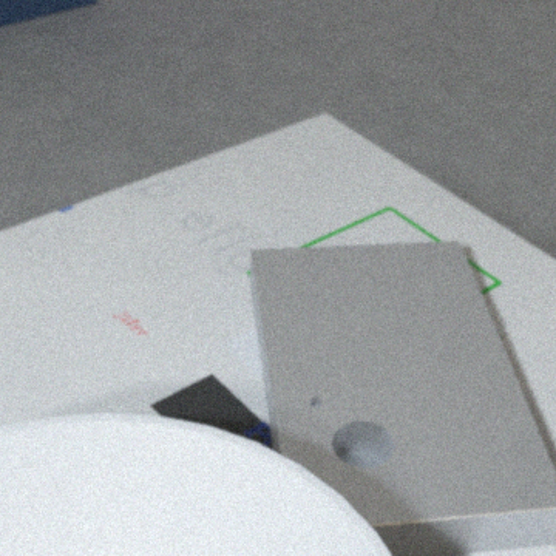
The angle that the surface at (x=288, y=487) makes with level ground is 78°.
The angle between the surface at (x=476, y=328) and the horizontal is 0°.
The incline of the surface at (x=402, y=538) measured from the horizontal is 90°.
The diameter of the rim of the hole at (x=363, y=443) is 2 cm.
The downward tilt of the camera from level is 39°.
